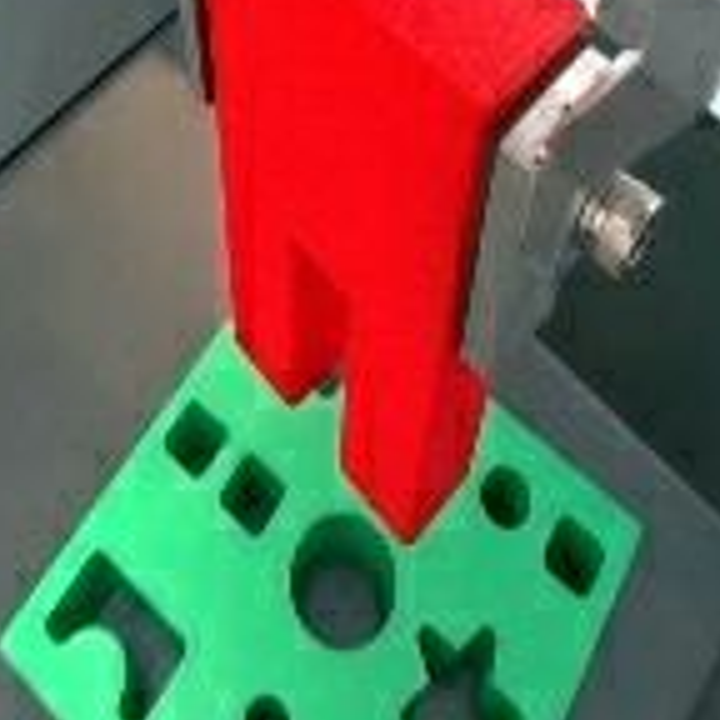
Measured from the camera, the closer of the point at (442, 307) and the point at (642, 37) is the point at (642, 37).
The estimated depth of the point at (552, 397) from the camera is 0.491 metres.
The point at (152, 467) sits 0.403 metres from the camera.
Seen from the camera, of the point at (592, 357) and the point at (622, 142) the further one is the point at (592, 357).
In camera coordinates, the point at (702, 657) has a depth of 0.437 metres.
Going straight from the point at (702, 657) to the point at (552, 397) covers 0.136 metres.
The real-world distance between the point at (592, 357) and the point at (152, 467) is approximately 0.266 metres.
